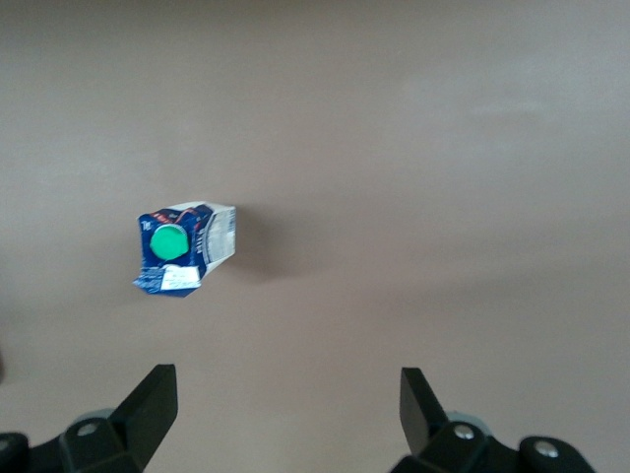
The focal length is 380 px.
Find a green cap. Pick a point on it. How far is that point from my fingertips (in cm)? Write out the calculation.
Where the fingertips would meet: at (292, 376), depth: about 16.4 cm
Green cap: at (169, 240), depth: about 36.4 cm
Ahead = object depth - fingertip depth = 36.4 - 16.4 = 20.0 cm
Right of the fingertips: about -13.0 cm
Down from the fingertips: about -5.7 cm
Distance = sqrt(ahead^2 + right^2 + down^2) = sqrt(20.0^2 + (-13.0)^2 + (-5.7)^2) = 24.5 cm
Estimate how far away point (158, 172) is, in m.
0.538
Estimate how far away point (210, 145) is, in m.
0.536
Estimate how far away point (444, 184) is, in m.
0.558
